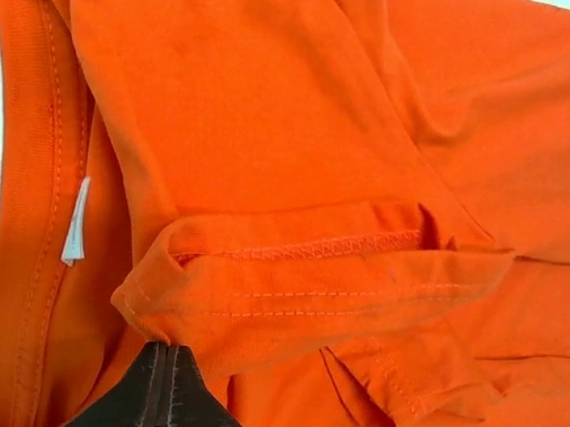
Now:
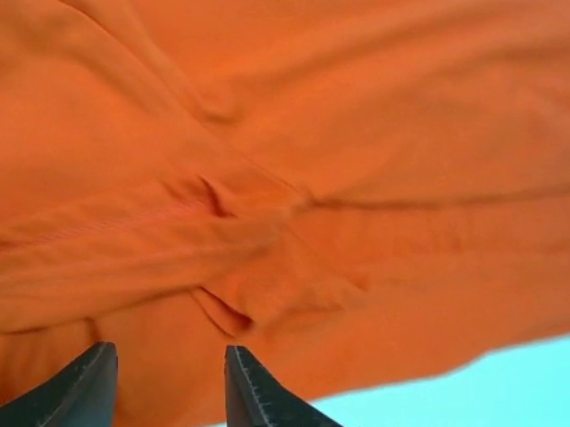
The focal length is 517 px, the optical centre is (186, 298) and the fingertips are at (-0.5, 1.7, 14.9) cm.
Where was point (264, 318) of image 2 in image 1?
[405, 418]
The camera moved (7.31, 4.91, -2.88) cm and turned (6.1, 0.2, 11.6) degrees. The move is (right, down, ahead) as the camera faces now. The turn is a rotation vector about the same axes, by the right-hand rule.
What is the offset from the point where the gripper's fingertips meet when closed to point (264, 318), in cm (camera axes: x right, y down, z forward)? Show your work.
Same point in image 1: (405, 418)
Lens distortion: small
Corrected for the turn = (405, 418) rotated by (-6.1, -0.2, -11.6) degrees = (434, 429)
Disparity in x = 434 - 264 = 170 px
Pixels from centre = 434 - 186 = 248 px
Depth = (focal length × move right - pixels from centre × move ahead) / disparity = (517 × 7.31 - 248 × (-2.88)) / 170 = (3779.27 - (-714.24)) / 170 = 4493.51 / 170 = 26.4 cm
Right of the camera = (x - centre x) × depth / focal length = (264 - 186) × 26.4 / 517 = 4.0 cm
Down from the camera = (y - centre y) × depth / focal length = (318 - 298) × 26.4 / 517 = 1.0 cm
From the fingertips = (right, down, depth) - fingertips = (4.0, 1.0, 26.4) - (-0.5, 1.7, 14.9) = (4.5, -0.7, 11.5) cm
Would the fingertips close on that exact spot? no
